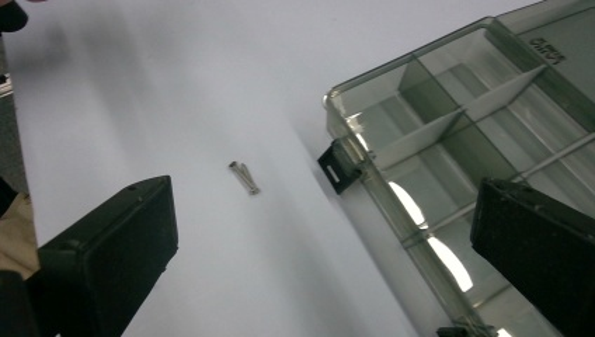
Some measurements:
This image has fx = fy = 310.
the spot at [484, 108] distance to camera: 201 mm
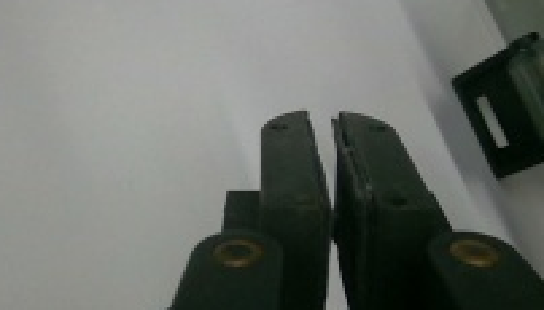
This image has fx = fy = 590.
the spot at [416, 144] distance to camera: 151 mm
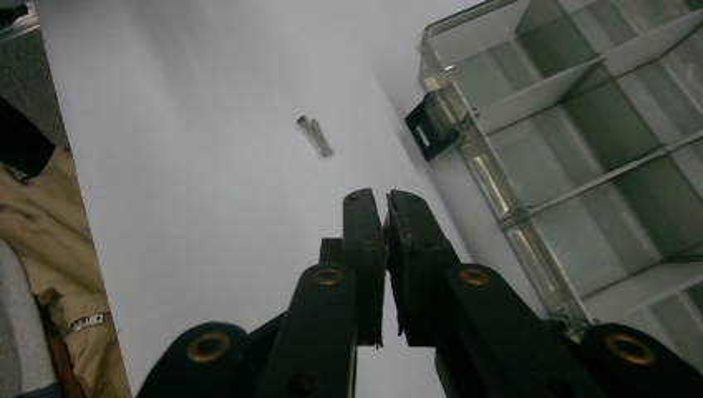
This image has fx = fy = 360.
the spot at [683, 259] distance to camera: 162 mm
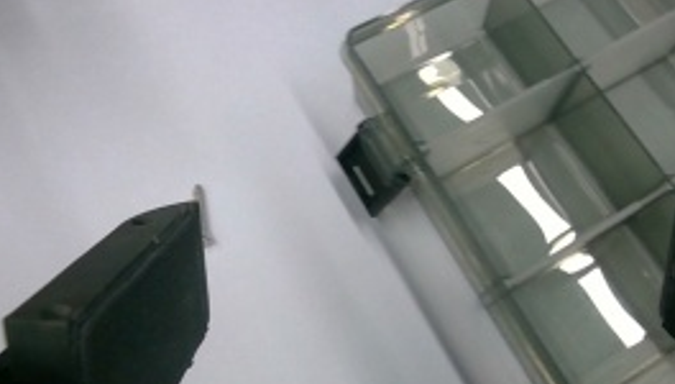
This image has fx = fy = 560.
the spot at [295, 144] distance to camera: 223 mm
